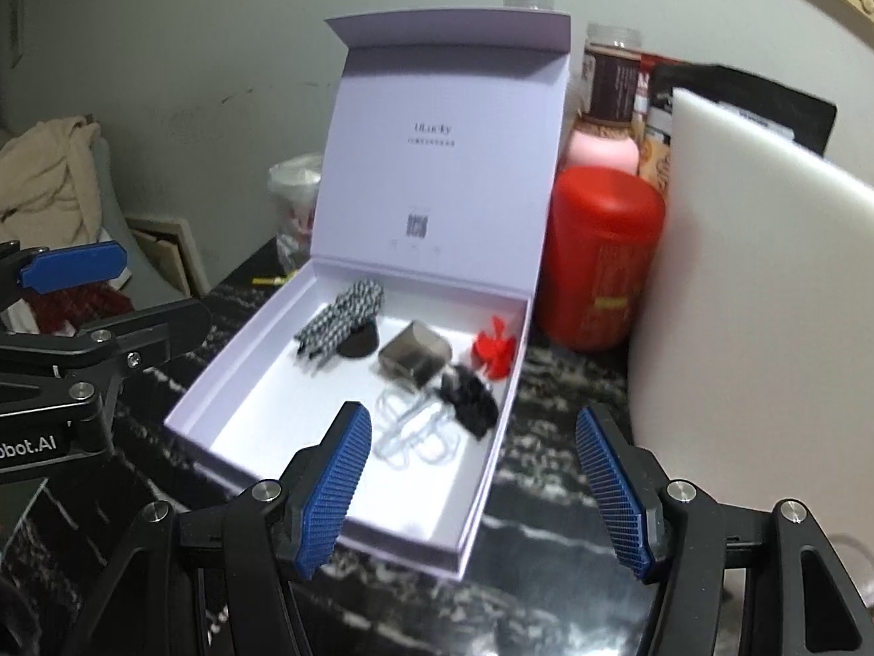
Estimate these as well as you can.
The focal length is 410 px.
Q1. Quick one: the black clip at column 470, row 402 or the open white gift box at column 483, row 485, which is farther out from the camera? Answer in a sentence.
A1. Depth comparison of the open white gift box at column 483, row 485 and the black clip at column 470, row 402: the farther is the black clip.

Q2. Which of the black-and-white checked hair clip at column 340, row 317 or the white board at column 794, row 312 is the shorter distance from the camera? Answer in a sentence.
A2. For the black-and-white checked hair clip at column 340, row 317 versus the white board at column 794, row 312, closer to the camera is the white board.

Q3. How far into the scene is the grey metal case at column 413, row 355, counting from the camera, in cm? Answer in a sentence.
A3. From the viewpoint of this photo, the grey metal case at column 413, row 355 is 32.1 cm away.

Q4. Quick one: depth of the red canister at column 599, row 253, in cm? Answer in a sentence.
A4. The red canister at column 599, row 253 sits 31.0 cm from the camera.

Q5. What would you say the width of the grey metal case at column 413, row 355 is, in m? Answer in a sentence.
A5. Measured across, the grey metal case at column 413, row 355 comes to 0.055 m.

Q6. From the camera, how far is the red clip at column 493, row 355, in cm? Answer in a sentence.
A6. Seen from the camera, the red clip at column 493, row 355 lies at a depth of 33.8 cm.

